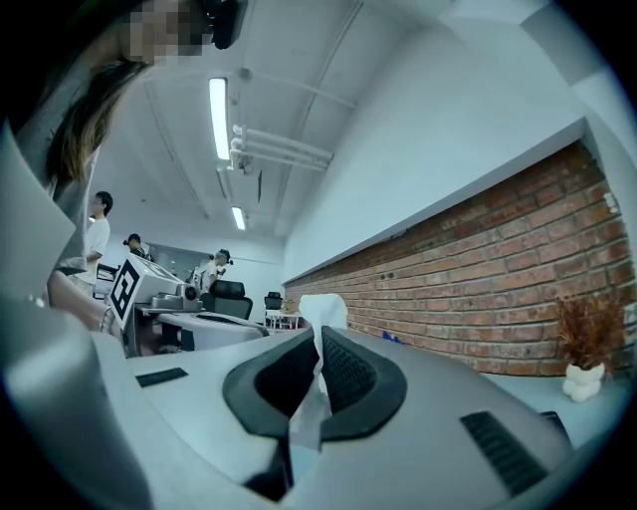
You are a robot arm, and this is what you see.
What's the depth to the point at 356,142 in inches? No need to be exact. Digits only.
48

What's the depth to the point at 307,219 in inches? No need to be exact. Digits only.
102

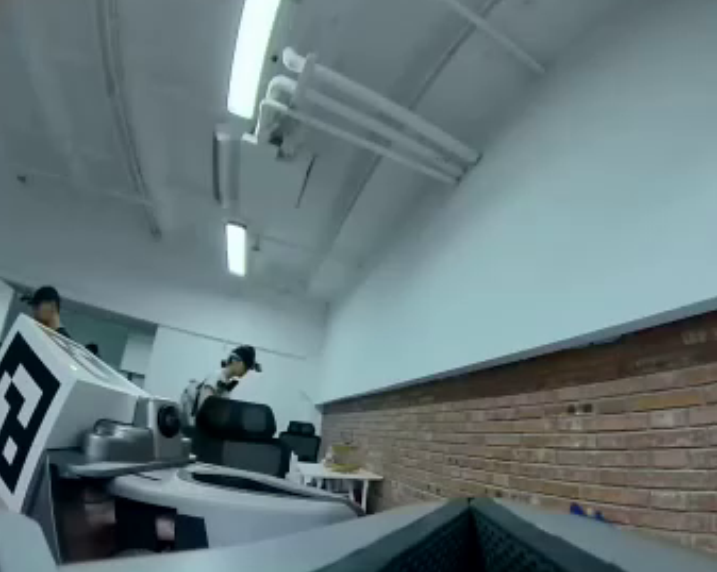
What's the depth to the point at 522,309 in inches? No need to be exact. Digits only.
46

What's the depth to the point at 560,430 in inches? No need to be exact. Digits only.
36

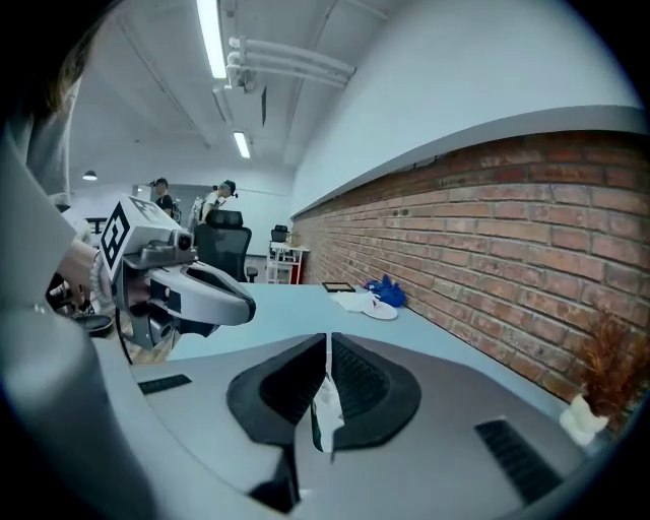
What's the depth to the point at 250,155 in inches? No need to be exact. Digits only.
137

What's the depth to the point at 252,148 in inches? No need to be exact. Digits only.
132

